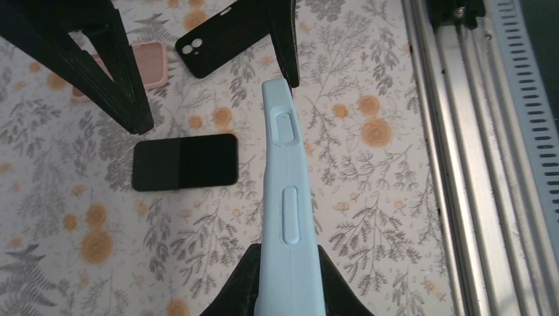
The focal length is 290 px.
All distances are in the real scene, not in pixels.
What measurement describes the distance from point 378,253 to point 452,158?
14.9 cm

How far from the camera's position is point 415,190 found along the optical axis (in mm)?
351

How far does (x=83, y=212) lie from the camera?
39.2 cm

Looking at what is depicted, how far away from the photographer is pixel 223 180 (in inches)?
14.78

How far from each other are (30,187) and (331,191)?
430mm

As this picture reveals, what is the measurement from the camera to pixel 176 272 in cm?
35.8

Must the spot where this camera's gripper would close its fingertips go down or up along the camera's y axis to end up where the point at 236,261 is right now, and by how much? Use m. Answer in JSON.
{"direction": "down", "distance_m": 0.095}

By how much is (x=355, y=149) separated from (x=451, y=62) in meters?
0.181

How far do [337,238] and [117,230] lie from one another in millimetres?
290

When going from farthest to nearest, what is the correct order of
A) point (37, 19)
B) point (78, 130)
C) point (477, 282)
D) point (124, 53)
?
point (78, 130)
point (477, 282)
point (124, 53)
point (37, 19)

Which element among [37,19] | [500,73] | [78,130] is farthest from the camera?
[78,130]

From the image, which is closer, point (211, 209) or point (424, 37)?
point (211, 209)

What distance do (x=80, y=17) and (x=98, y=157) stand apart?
1.069 ft

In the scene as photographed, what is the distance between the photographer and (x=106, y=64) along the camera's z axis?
16.0 centimetres

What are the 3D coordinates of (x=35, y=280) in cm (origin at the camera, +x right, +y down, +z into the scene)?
(-32.6, 16.4, 37.5)

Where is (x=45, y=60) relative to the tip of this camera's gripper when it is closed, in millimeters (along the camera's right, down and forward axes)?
(-106, -77, 29)

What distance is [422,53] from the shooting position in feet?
1.299

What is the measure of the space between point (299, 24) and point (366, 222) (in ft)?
0.989

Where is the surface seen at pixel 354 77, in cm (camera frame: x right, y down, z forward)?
(10.4, -11.2, 39.7)

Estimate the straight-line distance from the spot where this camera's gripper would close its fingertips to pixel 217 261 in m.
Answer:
0.289

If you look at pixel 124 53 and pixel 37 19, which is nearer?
pixel 37 19

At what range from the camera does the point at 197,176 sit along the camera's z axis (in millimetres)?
381

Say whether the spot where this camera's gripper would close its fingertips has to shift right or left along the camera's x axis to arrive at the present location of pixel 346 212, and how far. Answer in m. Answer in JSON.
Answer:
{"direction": "right", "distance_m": 0.080}

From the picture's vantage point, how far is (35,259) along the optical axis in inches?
15.06

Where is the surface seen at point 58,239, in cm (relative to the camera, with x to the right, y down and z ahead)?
(-30.3, 11.2, 38.6)

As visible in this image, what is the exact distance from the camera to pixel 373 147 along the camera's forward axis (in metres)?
0.370

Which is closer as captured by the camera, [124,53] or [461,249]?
[124,53]
